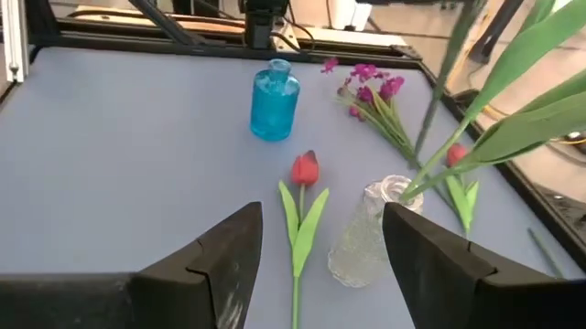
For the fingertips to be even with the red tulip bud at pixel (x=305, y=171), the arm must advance 24.6 cm.
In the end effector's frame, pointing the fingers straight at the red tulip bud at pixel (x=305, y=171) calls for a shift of 0.1 cm to the left and 8.0 cm down.
